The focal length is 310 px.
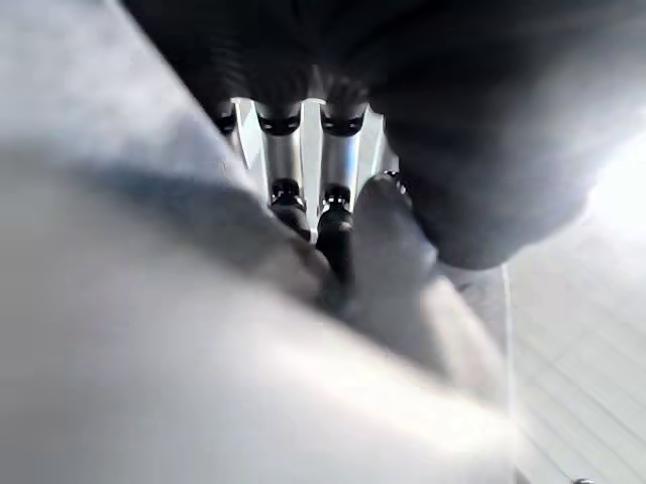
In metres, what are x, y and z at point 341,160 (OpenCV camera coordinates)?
(0.005, -0.041, 0.130)

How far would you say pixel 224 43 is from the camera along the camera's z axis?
0.226 feet

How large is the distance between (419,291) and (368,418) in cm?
3.1

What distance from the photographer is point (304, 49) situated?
0.065 metres

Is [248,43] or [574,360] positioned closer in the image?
[248,43]

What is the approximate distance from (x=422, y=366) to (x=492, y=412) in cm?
1.9

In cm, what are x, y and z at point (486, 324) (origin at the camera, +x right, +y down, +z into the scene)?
(4.1, 1.7, 8.4)

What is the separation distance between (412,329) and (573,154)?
46 millimetres

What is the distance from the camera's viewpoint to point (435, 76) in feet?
0.162

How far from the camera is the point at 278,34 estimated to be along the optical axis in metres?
0.063

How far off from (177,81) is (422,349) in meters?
0.085

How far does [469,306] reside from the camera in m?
0.085

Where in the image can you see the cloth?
[203, 334]

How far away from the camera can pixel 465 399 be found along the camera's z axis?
0.072m

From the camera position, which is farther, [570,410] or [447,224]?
[570,410]

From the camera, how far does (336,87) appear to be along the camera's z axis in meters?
0.088

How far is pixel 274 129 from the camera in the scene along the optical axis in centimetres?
11.8

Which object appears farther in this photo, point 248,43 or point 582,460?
point 582,460
